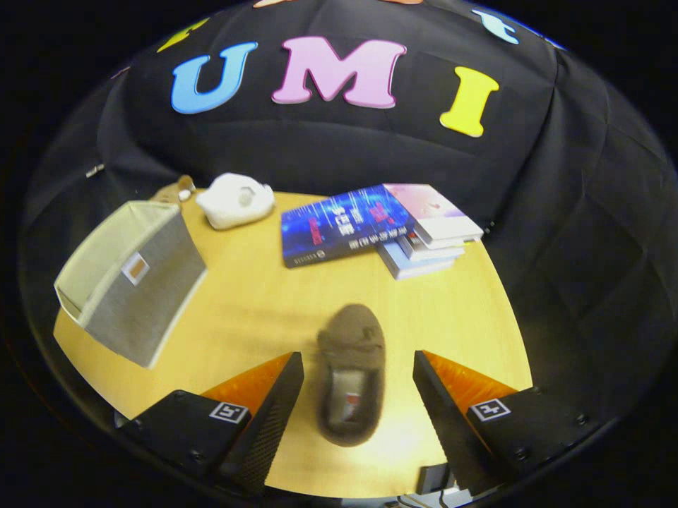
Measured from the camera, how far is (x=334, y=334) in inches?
11.19

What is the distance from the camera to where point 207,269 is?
1.422 feet

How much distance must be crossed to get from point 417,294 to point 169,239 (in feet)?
1.496

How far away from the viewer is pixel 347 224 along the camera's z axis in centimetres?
45.9

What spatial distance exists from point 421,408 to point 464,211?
837 mm

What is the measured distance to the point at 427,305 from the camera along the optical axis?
1.309 ft

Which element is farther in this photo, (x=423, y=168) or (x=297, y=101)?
(x=423, y=168)

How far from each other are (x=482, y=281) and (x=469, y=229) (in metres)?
0.141

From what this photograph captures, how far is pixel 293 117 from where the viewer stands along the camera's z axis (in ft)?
1.828

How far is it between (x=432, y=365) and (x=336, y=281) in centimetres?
32.9

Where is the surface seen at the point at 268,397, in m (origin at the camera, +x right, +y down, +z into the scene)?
(-0.035, 0.075, 0.084)

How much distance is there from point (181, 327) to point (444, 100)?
912 millimetres

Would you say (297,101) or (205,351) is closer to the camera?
(205,351)

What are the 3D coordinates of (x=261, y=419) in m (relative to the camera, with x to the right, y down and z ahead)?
(-0.034, 0.075, 0.066)

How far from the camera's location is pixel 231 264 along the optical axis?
1.481 ft

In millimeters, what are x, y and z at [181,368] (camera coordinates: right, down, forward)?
(-263, 206, 264)

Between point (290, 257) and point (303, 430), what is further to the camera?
point (290, 257)

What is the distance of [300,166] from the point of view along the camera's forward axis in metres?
0.687

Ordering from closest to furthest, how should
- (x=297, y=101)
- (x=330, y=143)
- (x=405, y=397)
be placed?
(x=405, y=397), (x=297, y=101), (x=330, y=143)

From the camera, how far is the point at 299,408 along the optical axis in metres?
0.244

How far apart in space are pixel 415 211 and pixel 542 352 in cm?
80.5

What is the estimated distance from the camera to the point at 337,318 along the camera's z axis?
312mm

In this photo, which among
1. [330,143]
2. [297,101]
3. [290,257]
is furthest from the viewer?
[330,143]
